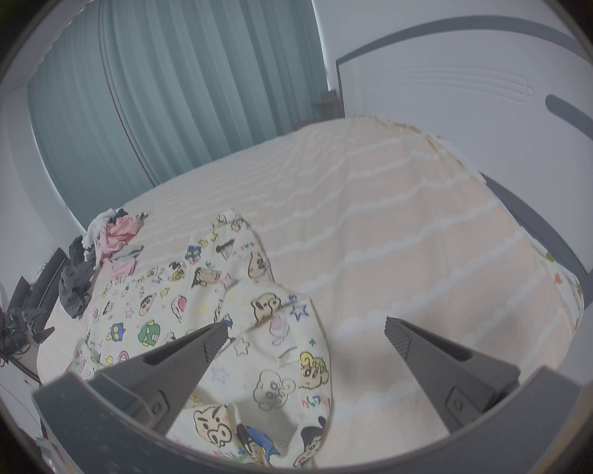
The depth of the point at (348, 356) is 0.151 meters.
Out of the point at (276, 92) and the point at (244, 267), closest to the camera is the point at (244, 267).
The point at (343, 369) appears at a camera distance of 0.145 meters.
In the real scene, the point at (276, 92) and the point at (219, 153) are separated by 0.698 meters, point to point.
The point at (277, 323) appears at a camera distance of 0.203 meters.
A string stretched from the point at (244, 267) to the point at (277, 323) would measure 0.107 meters.
The image puts the point at (359, 345) at a depth of 0.155 meters.
